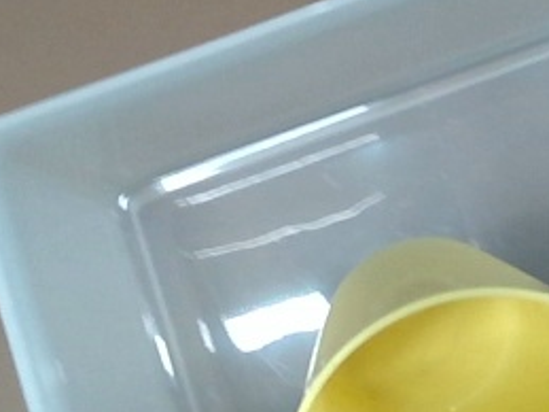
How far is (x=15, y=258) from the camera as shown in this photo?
0.252 metres

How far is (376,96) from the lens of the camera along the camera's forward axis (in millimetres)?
330

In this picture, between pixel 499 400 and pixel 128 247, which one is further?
pixel 128 247

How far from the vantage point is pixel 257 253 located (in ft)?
1.101

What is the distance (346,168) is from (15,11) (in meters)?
0.162

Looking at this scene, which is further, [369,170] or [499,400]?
[369,170]

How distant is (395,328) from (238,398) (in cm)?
9.6

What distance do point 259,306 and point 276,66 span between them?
0.110 meters

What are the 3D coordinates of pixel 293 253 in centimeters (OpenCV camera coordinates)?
(0.8, 1.9, 33.3)

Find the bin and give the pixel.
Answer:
(43, 309)

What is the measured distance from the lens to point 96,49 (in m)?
0.359

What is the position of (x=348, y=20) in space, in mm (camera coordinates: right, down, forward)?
(23, -56, 245)

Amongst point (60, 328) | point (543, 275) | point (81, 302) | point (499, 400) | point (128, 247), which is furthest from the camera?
point (128, 247)

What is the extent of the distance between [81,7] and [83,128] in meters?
0.119

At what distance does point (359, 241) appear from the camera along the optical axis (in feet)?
1.079

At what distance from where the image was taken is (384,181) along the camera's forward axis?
330mm

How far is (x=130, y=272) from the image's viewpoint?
0.339 metres

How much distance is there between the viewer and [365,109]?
0.334m
